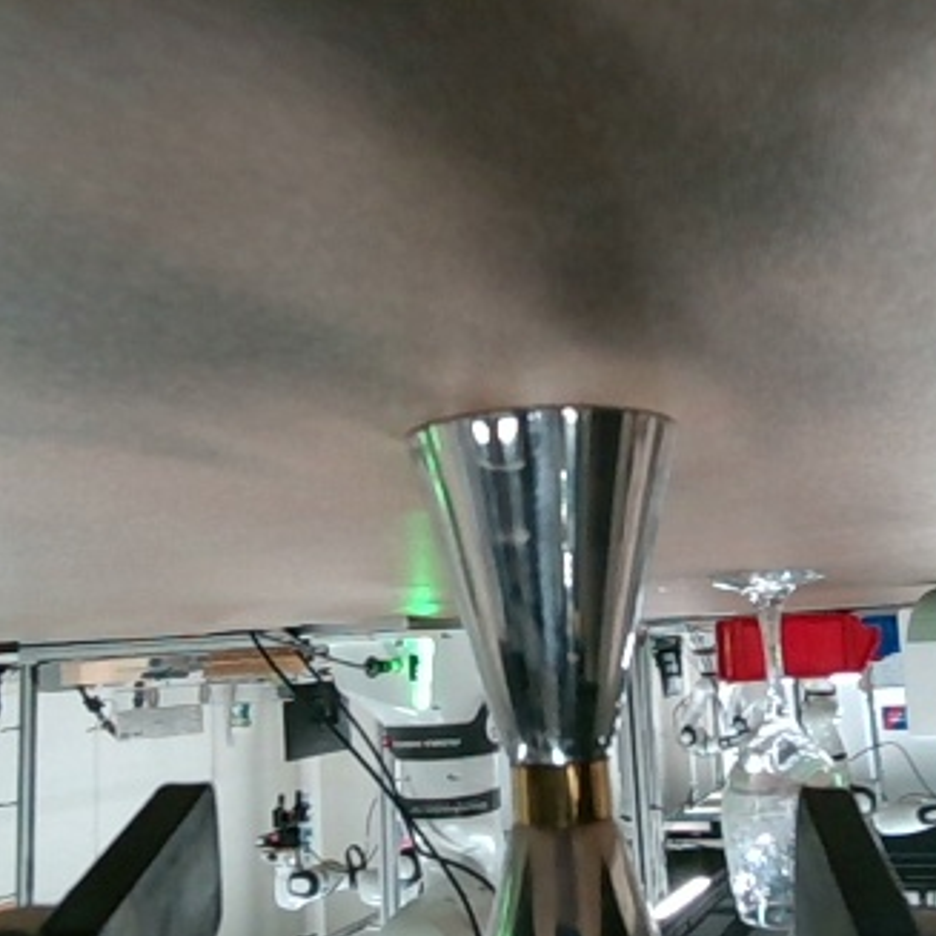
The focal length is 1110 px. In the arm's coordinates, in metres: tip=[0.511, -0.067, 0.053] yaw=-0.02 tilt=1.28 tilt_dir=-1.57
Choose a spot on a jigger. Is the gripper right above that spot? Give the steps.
Jigger: at (542, 576)
Going straight down, the gripper lands at: (501, 797)
Gap right in the picture: about 0.009 m
Gap up in the picture: about 0.013 m
Picture right, in the arm's axes = (cos(yaw), sin(yaw)) = (cos(-0.02), sin(-0.02)) = (1.000, -0.020)
Picture up, in the arm's axes = (-sin(yaw), cos(yaw)) = (0.020, 1.000)
Move = gap right * picture right + gap up * picture up = 0.009 * (1.000, -0.020) + 0.013 * (0.020, 1.000) = (0.009, 0.013) m
Goal = tip + move = (0.511, -0.067) + (0.009, 0.013) = (0.520, -0.054) m
Distance to move = sqrt(0.009^2 + 0.013^2) = 0.016 m
Lined up (within 0.02 m)? 0.016 < 0.02, so yes
